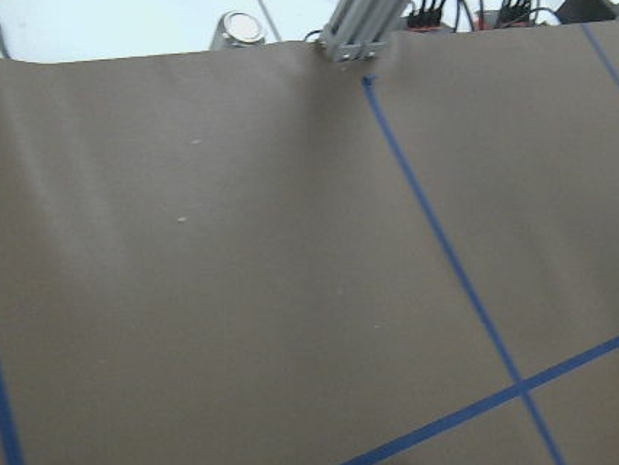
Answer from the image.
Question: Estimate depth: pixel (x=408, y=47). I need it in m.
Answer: 0.763

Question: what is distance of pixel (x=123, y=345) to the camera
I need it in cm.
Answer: 48.3

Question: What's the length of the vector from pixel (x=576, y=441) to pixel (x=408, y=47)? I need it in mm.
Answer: 451

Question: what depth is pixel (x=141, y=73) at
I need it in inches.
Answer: 24.0

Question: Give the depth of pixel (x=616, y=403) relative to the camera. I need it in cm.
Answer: 62.2

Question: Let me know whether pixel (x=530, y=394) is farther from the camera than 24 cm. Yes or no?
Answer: yes

